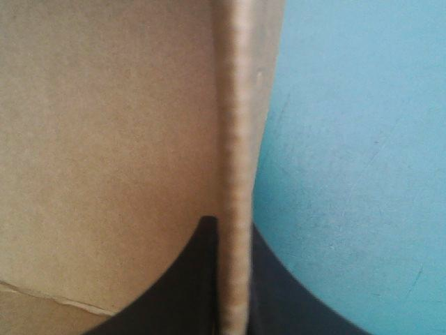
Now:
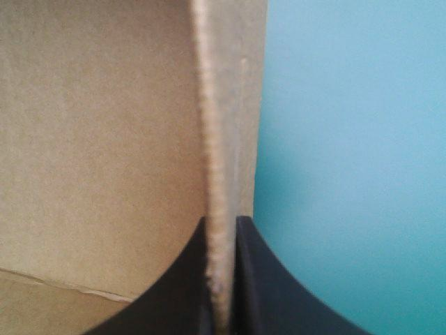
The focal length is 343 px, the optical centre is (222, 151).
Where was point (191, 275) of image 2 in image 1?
on the gripper
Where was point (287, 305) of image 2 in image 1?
on the gripper
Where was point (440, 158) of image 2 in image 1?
out of view
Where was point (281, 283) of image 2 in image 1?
on the gripper
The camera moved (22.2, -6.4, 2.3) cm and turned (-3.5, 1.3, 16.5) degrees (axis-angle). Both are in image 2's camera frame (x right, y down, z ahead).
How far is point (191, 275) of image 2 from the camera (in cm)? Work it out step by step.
Same point in image 1: it moves with the camera, so can't triangulate
Estimated depth ~ 8.1 cm
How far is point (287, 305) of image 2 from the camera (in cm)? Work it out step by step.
Same point in image 1: it moves with the camera, so can't triangulate
Estimated depth ~ 7.0 cm
